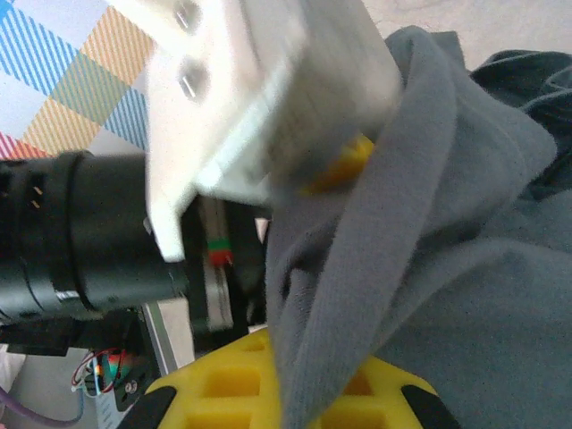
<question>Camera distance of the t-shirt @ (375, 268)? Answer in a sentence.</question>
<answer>I'd say 6 cm.</answer>
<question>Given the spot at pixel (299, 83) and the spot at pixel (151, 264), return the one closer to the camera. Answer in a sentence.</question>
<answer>The spot at pixel (299, 83) is nearer.</answer>
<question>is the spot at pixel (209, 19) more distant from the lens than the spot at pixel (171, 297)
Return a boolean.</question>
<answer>false</answer>
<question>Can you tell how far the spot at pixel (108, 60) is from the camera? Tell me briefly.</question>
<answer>About 55 cm from the camera.</answer>
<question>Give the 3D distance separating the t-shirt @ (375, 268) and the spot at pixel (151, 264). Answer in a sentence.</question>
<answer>My estimate is 8 cm.</answer>
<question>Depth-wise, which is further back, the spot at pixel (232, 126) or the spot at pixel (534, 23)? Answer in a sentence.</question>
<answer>The spot at pixel (534, 23) lies farther out.</answer>
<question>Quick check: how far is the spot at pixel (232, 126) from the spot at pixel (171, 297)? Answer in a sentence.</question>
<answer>My estimate is 8 cm.</answer>
